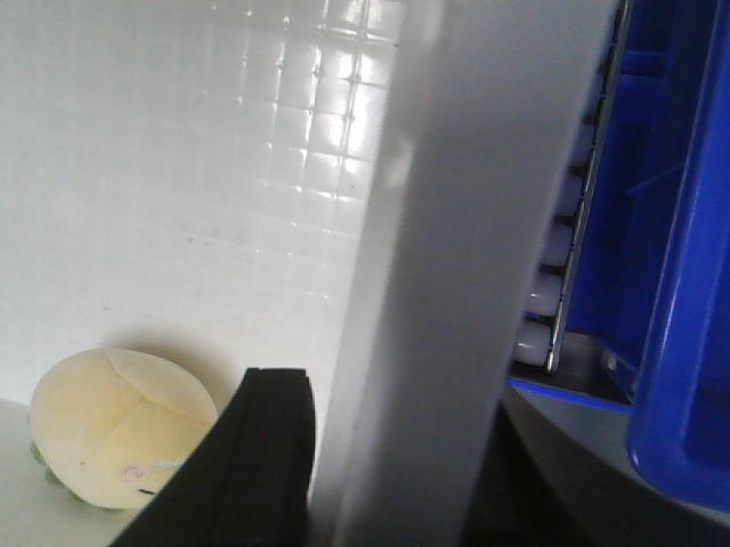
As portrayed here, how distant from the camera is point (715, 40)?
21.5 centimetres

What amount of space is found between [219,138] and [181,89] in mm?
30

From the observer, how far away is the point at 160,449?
0.822 ft

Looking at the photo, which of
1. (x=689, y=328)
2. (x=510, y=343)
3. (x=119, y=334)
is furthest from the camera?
(x=119, y=334)

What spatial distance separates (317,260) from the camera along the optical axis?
296 mm

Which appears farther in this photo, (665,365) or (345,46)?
(345,46)

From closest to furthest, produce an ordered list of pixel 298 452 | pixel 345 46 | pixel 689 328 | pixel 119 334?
1. pixel 298 452
2. pixel 689 328
3. pixel 345 46
4. pixel 119 334

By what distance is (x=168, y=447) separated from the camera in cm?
25.2

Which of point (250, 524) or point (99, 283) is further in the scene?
point (99, 283)

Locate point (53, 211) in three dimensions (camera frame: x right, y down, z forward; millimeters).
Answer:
(-168, -25, 305)

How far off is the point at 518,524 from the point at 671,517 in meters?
0.018

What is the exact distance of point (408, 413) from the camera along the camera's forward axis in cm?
6.3

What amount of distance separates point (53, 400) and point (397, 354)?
0.247m

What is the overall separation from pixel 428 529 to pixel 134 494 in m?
0.230

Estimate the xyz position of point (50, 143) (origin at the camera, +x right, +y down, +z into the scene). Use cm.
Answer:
(-16.4, -6.1, 29.6)

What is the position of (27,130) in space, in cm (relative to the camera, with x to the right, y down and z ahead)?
(-17.6, -6.7, 29.5)

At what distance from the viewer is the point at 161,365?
0.916 feet

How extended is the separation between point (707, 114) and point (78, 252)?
0.310 m

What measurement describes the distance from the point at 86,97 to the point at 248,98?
0.085 m

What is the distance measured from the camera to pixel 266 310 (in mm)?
304

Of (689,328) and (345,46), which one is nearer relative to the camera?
(689,328)

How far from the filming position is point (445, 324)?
0.061 meters

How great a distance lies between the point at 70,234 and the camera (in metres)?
0.307
